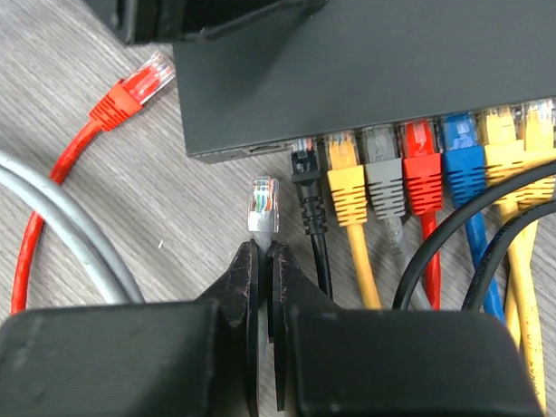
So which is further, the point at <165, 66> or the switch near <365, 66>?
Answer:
The point at <165, 66>
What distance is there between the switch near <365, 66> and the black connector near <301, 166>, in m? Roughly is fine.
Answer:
0.04 meters
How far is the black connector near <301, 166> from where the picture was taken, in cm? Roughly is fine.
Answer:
14 centimeters
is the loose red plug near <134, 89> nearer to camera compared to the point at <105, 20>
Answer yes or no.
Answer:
No
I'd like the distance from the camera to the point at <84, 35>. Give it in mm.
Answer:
164 millimeters
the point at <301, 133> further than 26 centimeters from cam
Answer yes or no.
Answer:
No
